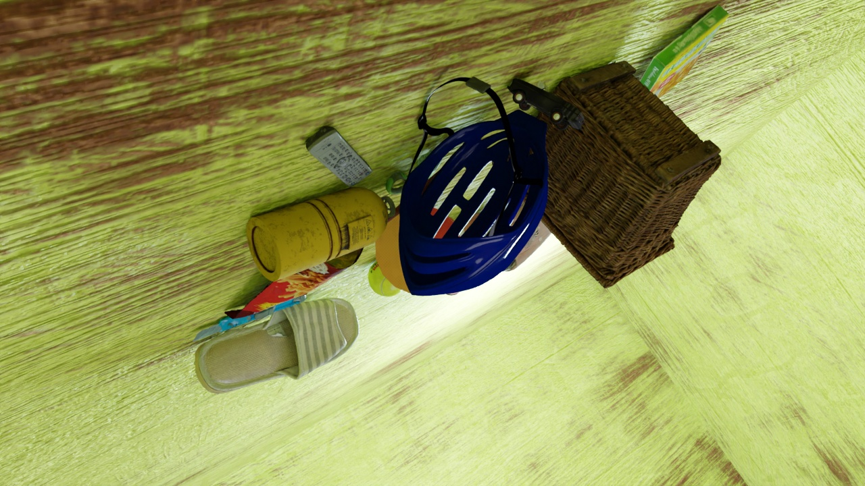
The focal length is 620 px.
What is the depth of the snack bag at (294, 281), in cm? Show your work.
Edge pixels: (225, 312), (353, 264)
Real size ≈ 17.9 cm
Apparent size = sqrt((353 - 225)^2 + (312 - 264)^2) = 137 px
Distance from the camera = focal length * real size / apparent size = 620 * 17.9 / 137 = 81.0 cm
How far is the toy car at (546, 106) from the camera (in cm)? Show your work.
Edge pixels: (508, 86), (583, 124)
Real size ≈ 9.5 cm
Apparent size = sqrt((583 - 508)^2 + (124 - 86)^2) = 84 px
Distance from the camera = focal length * real size / apparent size = 620 * 9.5 / 84 = 70.1 cm
